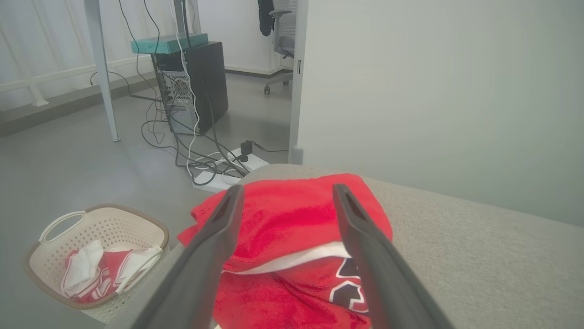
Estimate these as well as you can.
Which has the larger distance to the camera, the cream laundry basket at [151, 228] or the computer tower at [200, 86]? computer tower
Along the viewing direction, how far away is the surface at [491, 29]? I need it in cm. 42.6
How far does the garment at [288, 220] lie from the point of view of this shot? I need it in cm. 22.0
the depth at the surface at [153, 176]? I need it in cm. 107.2
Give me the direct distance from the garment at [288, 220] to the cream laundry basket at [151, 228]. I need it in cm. 55.4
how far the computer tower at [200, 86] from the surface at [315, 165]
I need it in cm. 86.2
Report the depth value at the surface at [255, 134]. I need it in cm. 149.5
